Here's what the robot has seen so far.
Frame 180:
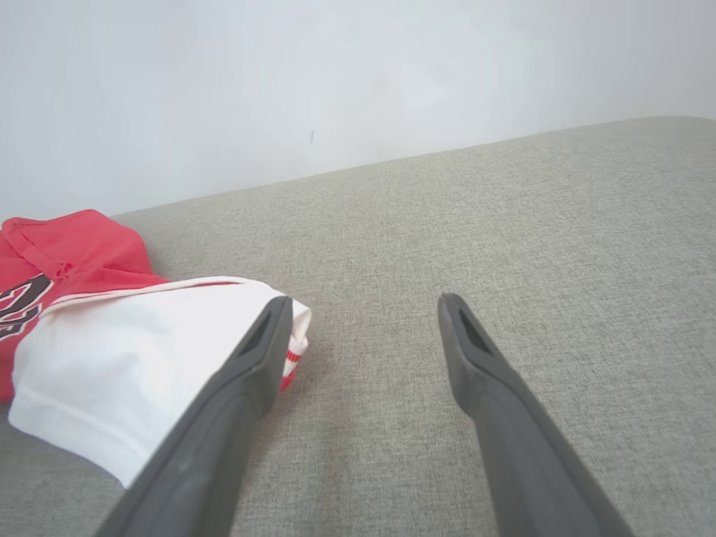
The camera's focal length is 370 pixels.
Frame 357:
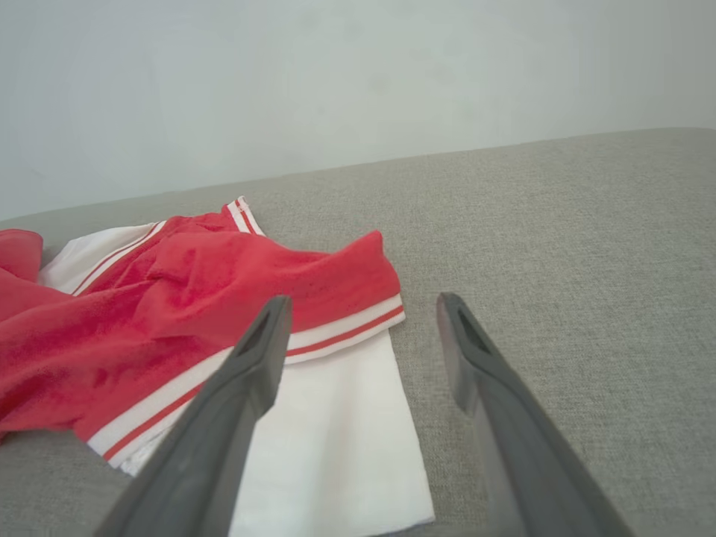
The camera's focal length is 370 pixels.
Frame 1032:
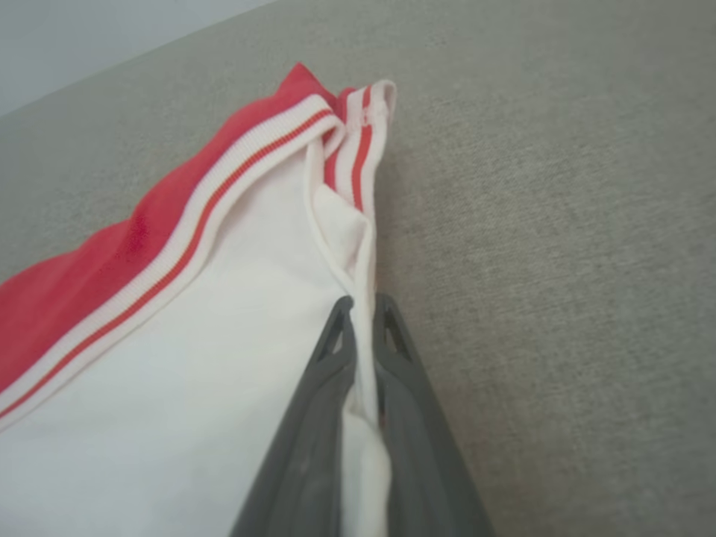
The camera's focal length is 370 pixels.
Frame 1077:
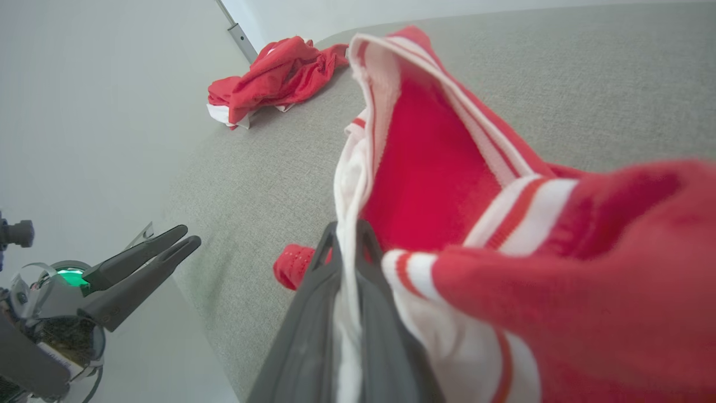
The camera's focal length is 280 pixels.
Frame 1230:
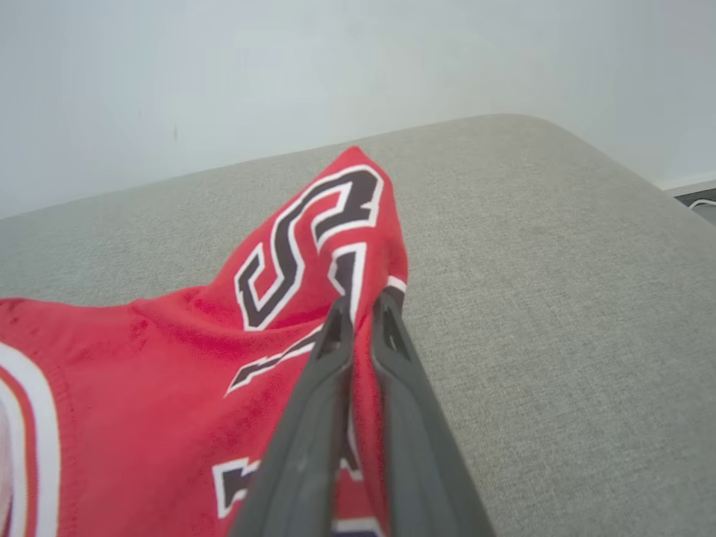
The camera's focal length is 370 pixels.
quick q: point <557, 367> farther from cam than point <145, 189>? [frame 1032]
no
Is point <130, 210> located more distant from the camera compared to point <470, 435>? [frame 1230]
yes
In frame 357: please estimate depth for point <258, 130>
551mm, roughly.
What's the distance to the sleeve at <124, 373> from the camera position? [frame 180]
Approximately 155mm.
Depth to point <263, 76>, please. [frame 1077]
I'd say 325mm.
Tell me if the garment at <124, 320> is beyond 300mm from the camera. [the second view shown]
no
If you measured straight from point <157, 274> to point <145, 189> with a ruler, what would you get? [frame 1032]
About 60mm, straight-line.
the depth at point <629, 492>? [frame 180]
Estimated at 112mm.
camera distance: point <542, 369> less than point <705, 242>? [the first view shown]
yes
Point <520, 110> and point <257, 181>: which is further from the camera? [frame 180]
point <257, 181>
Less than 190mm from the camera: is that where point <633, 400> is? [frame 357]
yes
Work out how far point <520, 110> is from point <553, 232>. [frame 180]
~312mm
